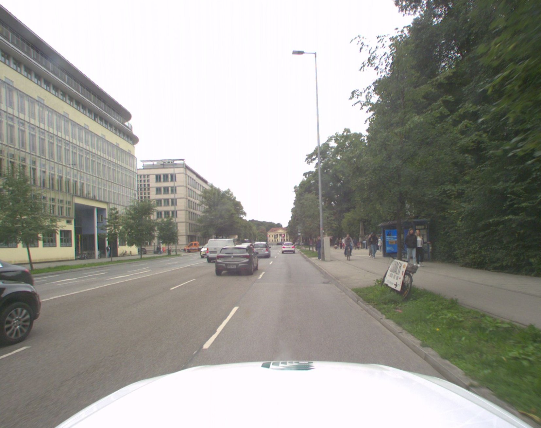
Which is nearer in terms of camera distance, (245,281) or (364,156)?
(364,156)

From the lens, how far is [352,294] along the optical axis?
8.49 m

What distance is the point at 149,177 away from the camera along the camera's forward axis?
8221cm

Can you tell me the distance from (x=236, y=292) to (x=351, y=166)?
4.87 m

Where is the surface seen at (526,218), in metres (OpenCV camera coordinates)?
(8.56, 0.17, 10.30)

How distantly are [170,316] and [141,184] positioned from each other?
8159 cm

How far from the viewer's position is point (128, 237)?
3608 centimetres

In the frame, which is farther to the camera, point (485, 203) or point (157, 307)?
point (485, 203)

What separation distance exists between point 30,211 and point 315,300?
2178 cm

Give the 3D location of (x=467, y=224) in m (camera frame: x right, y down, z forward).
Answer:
(8.35, 0.47, 13.13)

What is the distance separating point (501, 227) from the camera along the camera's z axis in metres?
10.6

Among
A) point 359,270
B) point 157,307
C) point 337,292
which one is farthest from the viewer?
point 359,270

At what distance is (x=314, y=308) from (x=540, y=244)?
8303mm

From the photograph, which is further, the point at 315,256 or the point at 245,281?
the point at 315,256

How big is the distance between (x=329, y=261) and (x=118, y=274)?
1220 centimetres

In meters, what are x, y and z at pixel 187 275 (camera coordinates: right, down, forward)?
(-3.87, 2.85, 14.78)

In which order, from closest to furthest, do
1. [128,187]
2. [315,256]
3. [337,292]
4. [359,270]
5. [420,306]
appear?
[420,306], [337,292], [359,270], [315,256], [128,187]

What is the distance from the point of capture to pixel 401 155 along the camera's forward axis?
24.5 ft

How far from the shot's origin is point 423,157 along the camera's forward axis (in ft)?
26.2

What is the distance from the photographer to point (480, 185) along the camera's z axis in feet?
38.2

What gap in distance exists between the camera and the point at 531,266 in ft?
32.9

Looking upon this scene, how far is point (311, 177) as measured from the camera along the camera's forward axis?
6737 centimetres

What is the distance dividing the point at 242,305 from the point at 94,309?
11.2 feet
